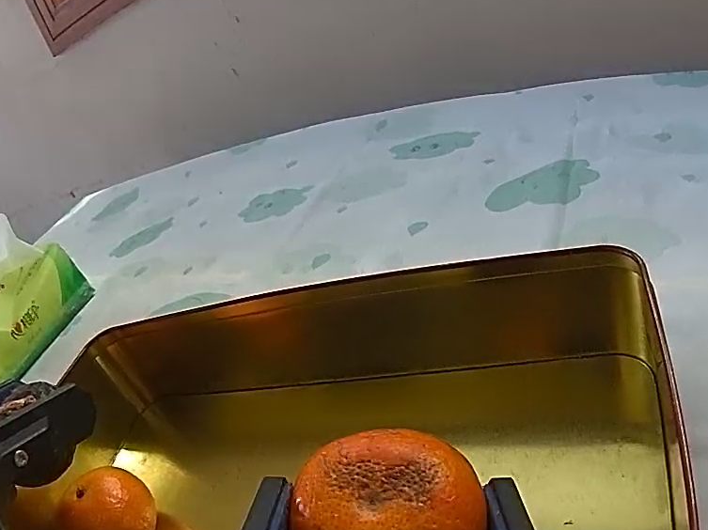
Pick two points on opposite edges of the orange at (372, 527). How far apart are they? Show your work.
Real size ≈ 3.7 cm
Edge pixels: (290, 527), (485, 527)
Apparent size = 485 - 290 = 195 px
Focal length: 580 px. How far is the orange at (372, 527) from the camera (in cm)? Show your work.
Distance = focal length × real size / apparent size = 580 × 3.7 / 195 = 11.0 cm
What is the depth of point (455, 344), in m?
0.216
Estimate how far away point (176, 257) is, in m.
0.416
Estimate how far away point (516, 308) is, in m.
0.199
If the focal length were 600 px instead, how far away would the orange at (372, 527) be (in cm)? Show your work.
Distance = focal length × real size / apparent size = 600 × 3.7 / 195 = 11.4 cm
